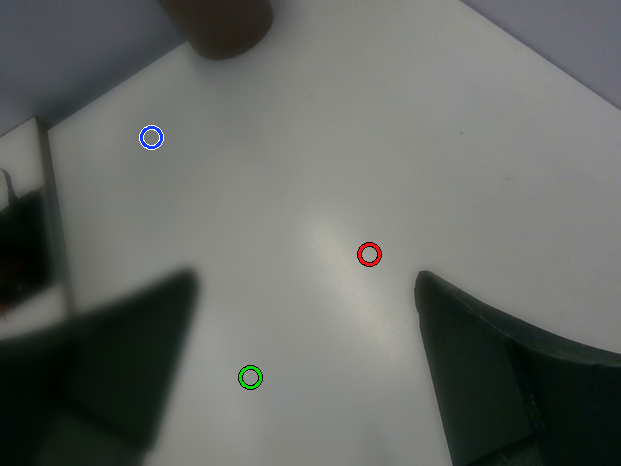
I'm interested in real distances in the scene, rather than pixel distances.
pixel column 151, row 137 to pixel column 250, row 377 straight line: 428 mm
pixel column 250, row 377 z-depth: 407 mm
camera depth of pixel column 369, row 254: 429 mm
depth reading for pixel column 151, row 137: 622 mm
